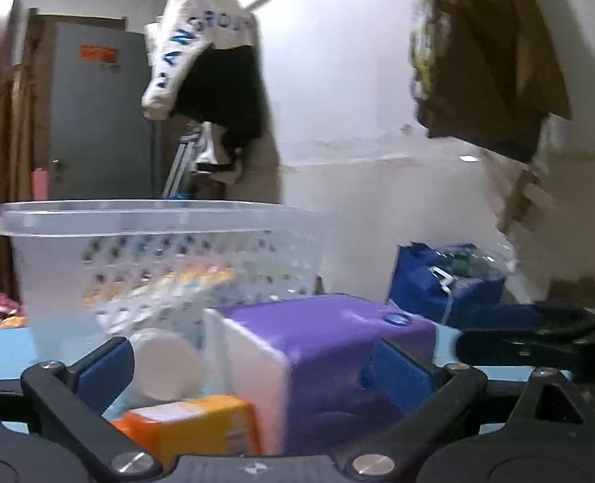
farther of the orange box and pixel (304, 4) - pixel (304, 4)
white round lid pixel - (167, 367)
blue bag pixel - (443, 277)
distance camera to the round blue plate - not in view
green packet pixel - not found
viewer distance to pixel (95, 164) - 243.8 centimetres
